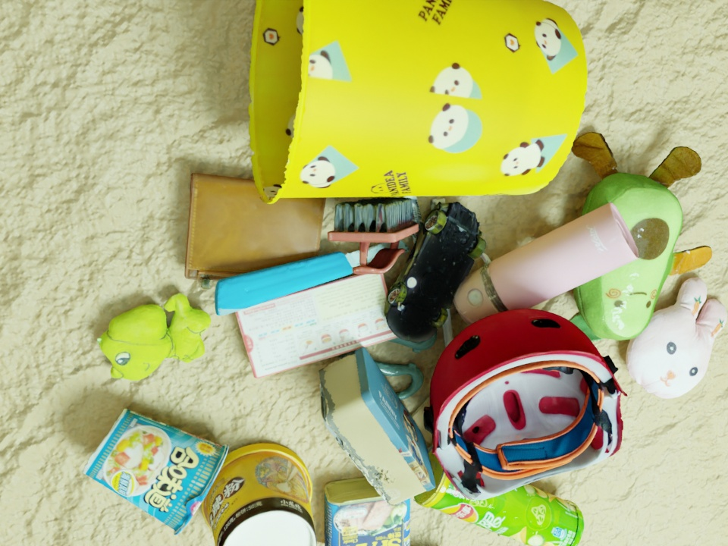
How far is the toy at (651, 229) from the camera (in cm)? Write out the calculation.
Edges: (598, 133), (598, 339)
Actual span across the line of sight ≈ 23.9 cm
Span in the image = 339 − 133 = 206 px
Focal length ≈ 700 px
Distance from the camera = focal length × actual span / span in the image = 700 × 23.9 / 206 = 81.2 cm
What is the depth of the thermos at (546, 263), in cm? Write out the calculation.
Edges: (457, 309), (628, 228)
Actual span across the line of sight ≈ 20.4 cm
Span in the image = √((628 − 457)² + (309 − 228)²) = 189 px
Distance from the camera = focal length × actual span / span in the image = 700 × 20.4 / 189 = 75.6 cm
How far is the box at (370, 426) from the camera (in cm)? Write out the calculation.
Edges: (367, 350), (384, 499)
Actual span across the line of sight ≈ 15.9 cm
Span in the image = √((384 − 367)² + (499 − 350)²) = 150 px
Distance from the camera = focal length × actual span / span in the image = 700 × 15.9 / 150 = 74.2 cm
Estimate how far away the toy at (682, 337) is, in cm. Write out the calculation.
Edges: (718, 300), (642, 388)
Actual span across the line of sight ≈ 14.8 cm
Span in the image = √((718 − 642)² + (388 − 300)²) = 116 px
Distance from the camera = focal length × actual span / span in the image = 700 × 14.8 / 116 = 89.3 cm
